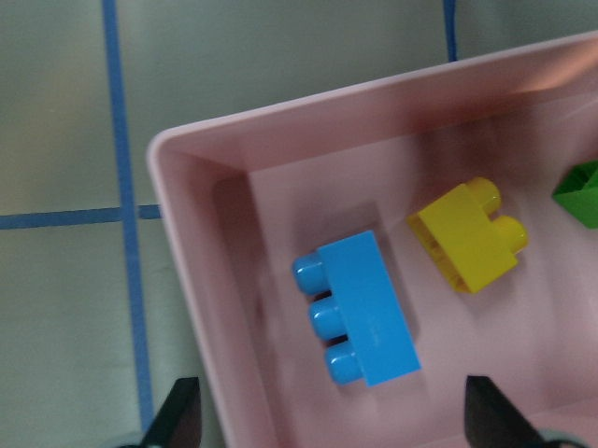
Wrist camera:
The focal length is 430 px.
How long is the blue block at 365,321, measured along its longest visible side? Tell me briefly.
Probably 9.5 centimeters.
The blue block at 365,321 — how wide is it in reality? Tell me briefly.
Around 5.8 centimeters across.
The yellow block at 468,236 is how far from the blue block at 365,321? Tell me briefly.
Around 8.6 centimeters.
